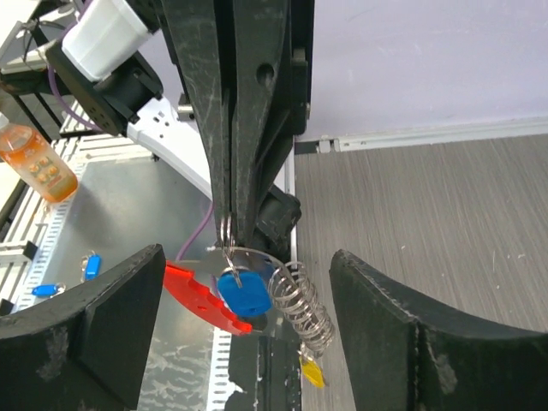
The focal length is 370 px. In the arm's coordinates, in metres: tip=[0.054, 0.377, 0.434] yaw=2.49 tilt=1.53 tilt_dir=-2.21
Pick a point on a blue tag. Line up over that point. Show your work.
Blue tag: at (246, 299)
Where the gripper would land: (257, 291)
Offset right in the picture ≈ -0.007 m
Offset up in the picture ≈ 0.000 m
Picture right, in the arm's axes = (cos(yaw), sin(yaw)) = (cos(2.49), sin(2.49)) = (-0.795, 0.606)
Picture up, in the arm's axes = (-sin(yaw), cos(yaw)) = (-0.606, -0.795)
Move = offset right × picture right + offset up × picture up = -0.007 × (-0.795, 0.606) + 0.000 × (-0.606, -0.795) = (0.006, -0.004) m
Goal = tip + move = (0.054, 0.377) + (0.006, -0.004) = (0.060, 0.373) m
Length of the move = √(0.006² + (-0.004)²) = 0.007 m
Lined up before moving (within 0.02 m)? 0.007 < 0.02, so yes
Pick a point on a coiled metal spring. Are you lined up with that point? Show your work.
Coiled metal spring: at (299, 297)
Where the gripper would land: (257, 291)
Offset right in the picture ≈ 0.018 m
Offset up in the picture ≈ 0.009 m
Picture right, in the arm's axes = (cos(yaw), sin(yaw)) = (cos(2.49), sin(2.49)) = (-0.795, 0.606)
Picture up, in the arm's axes = (-sin(yaw), cos(yaw)) = (-0.606, -0.795)
Move = offset right × picture right + offset up × picture up = 0.018 × (-0.795, 0.606) + 0.009 × (-0.606, -0.795) = (-0.020, 0.004) m
Goal = tip + move = (0.054, 0.377) + (-0.020, 0.004) = (0.034, 0.381) m
Length of the move = √((-0.020)² + 0.004²) = 0.02040 m
Lined up (within 0.02 m)? 0.02040 ≥ 0.02, so no
